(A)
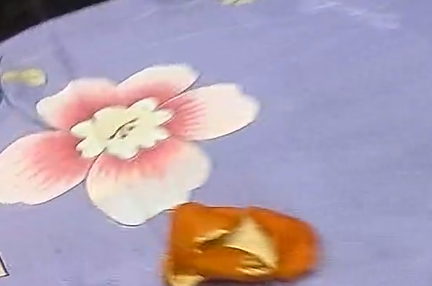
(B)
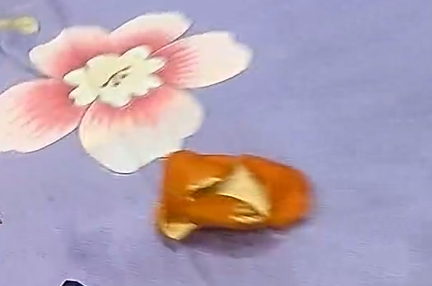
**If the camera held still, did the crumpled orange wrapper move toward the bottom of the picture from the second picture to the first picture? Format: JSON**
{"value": "yes"}

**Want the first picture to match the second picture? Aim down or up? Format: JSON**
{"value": "down"}

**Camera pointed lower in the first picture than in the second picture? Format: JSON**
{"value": "no"}

